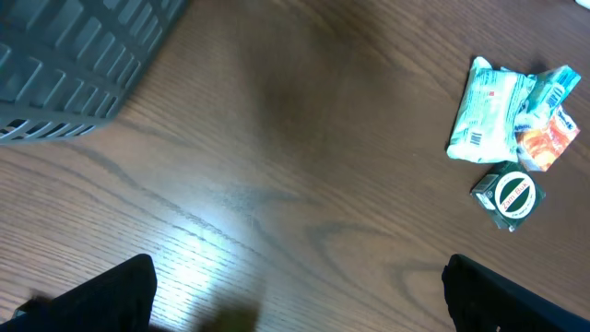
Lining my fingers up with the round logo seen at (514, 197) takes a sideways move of 10.2 inches right.
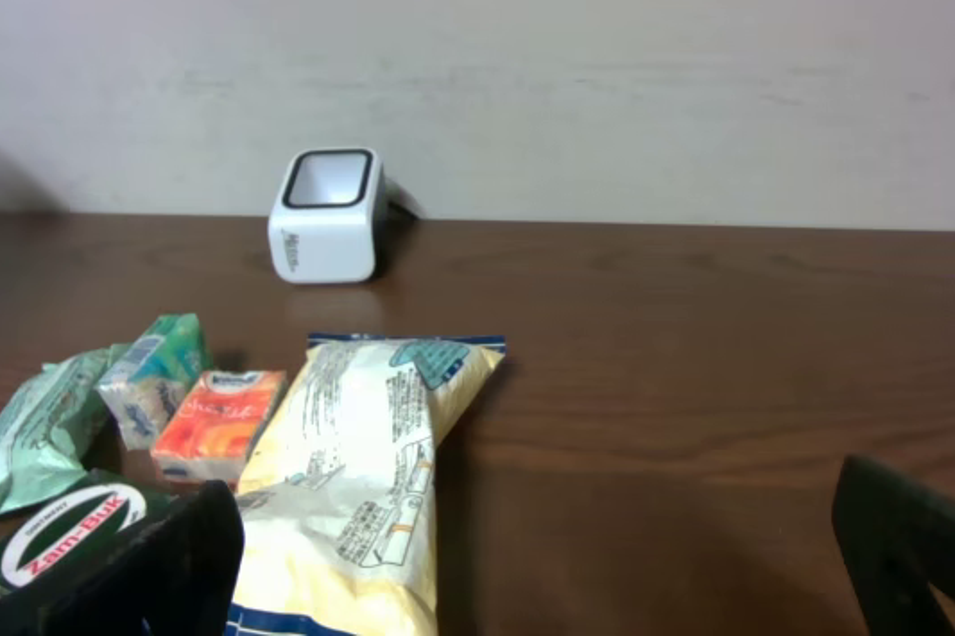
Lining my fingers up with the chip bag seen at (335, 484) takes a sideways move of 3.4 inches left.
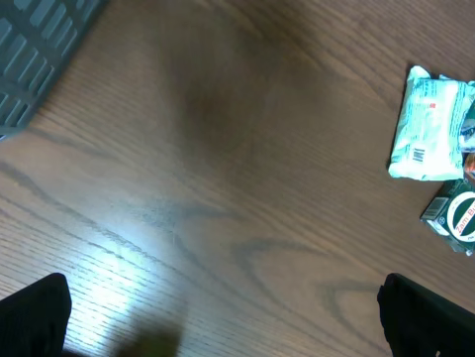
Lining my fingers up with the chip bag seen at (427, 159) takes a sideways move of 8.7 inches right.
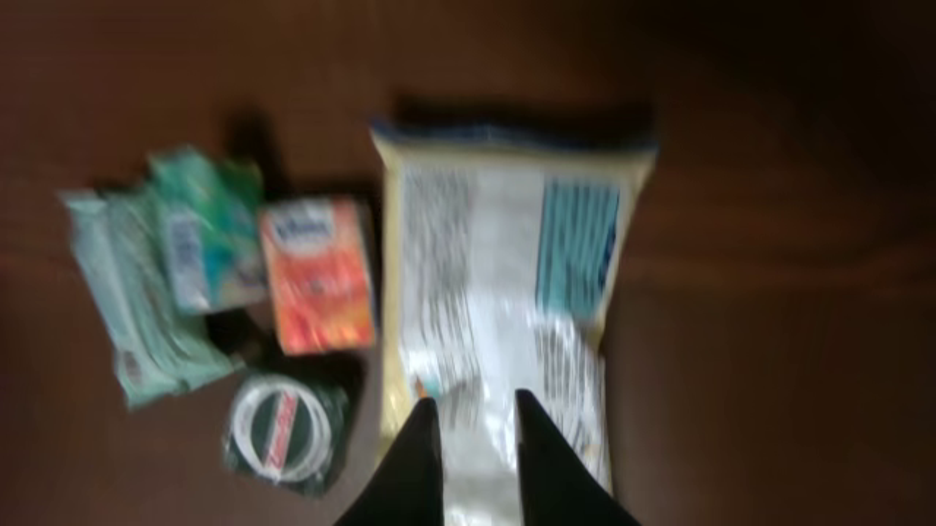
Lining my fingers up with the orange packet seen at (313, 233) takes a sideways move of 3.0 inches left.
